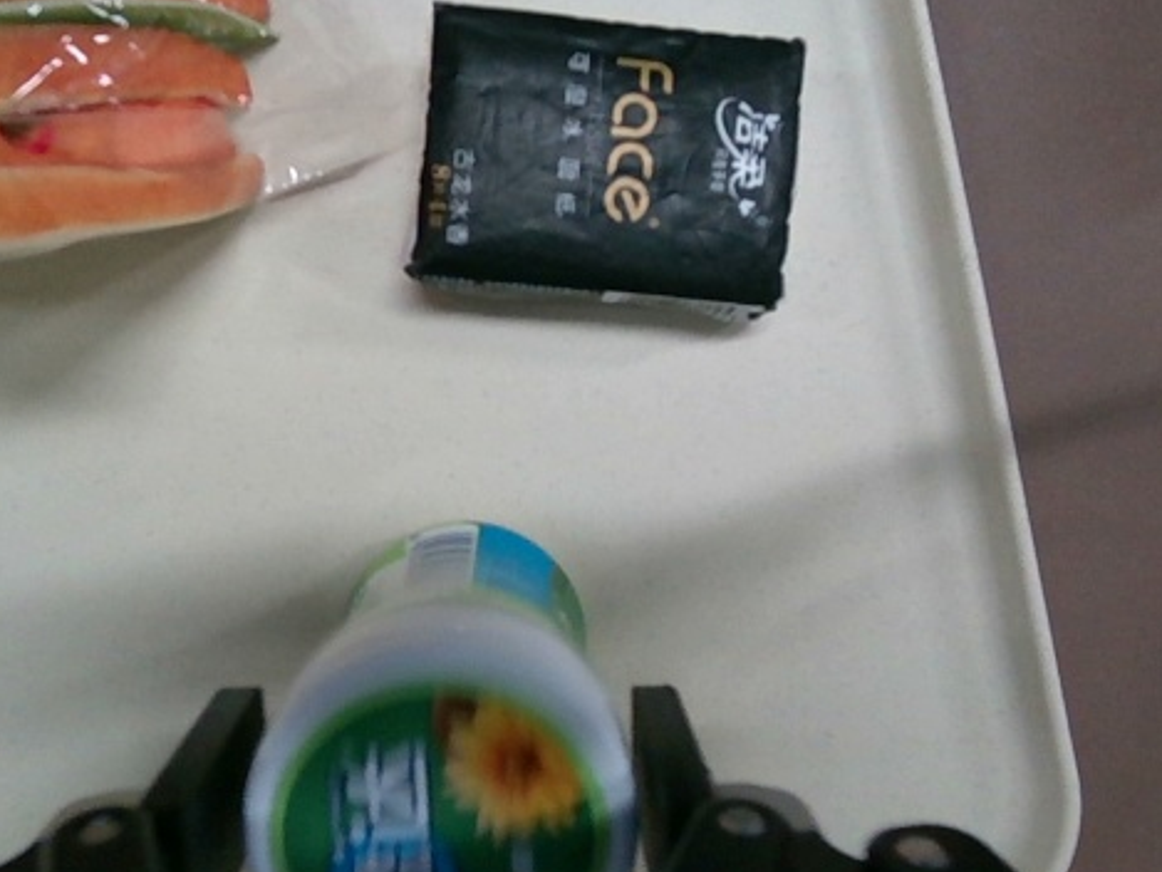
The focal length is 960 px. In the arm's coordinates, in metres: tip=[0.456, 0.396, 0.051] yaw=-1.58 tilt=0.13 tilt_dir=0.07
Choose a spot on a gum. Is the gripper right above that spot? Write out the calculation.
Gum: pixel (439, 808)
Spot straight below the gripper: (454, 720)
Offset right in the image: about 0.001 m
Offset up in the image: about -0.002 m
Image right, in the arm's axes = (cos(yaw), sin(yaw)) = (cos(-1.58), sin(-1.58)) = (-0.009, -1.000)
Image up, in the arm's axes = (-sin(yaw), cos(yaw)) = (1.000, -0.009)
Move = offset right * image right + offset up * image up = 0.001 * (-0.009, -1.000) + (-0.002) * (1.000, -0.009) = (-0.002, -0.001) m
Target = tip + move = (0.456, 0.396) + (-0.002, -0.001) = (0.454, 0.395) m
Distance to move = sqrt((-0.002)^2 + (-0.001)^2) = 0.002 m
Lined up (within 0.02 m)? 0.002 < 0.02, so yes
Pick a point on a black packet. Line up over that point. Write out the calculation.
Black packet: pixel (603, 164)
Spot straight below the gripper: (454, 720)
Offset right in the image: about 0.028 m
Offset up in the image: about 0.095 m
Image right, in the arm's axes = (cos(yaw), sin(yaw)) = (cos(-1.58), sin(-1.58)) = (-0.009, -1.000)
Image up, in the arm's axes = (-sin(yaw), cos(yaw)) = (1.000, -0.009)
Move = offset right * image right + offset up * image up = 0.028 * (-0.009, -1.000) + 0.095 * (1.000, -0.009) = (0.095, -0.029) m
Target = tip + move = (0.456, 0.396) + (0.095, -0.029) = (0.551, 0.367) m
Distance to move = sqrt(0.095^2 + (-0.029)^2) = 0.099 m
Lined up already (within 0.02 m)? 0.099 >= 0.02, so no
